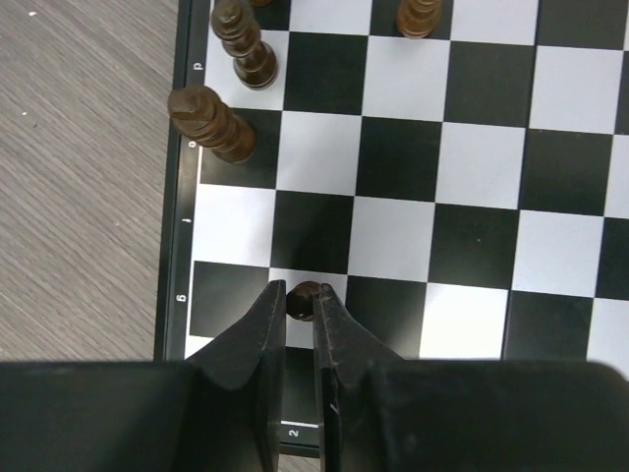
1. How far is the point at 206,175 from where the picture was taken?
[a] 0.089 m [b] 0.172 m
b
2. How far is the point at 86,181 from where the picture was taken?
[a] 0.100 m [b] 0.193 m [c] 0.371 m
b
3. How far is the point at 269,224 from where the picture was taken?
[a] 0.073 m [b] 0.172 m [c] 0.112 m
b
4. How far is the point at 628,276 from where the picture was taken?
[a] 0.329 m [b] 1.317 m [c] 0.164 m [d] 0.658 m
c
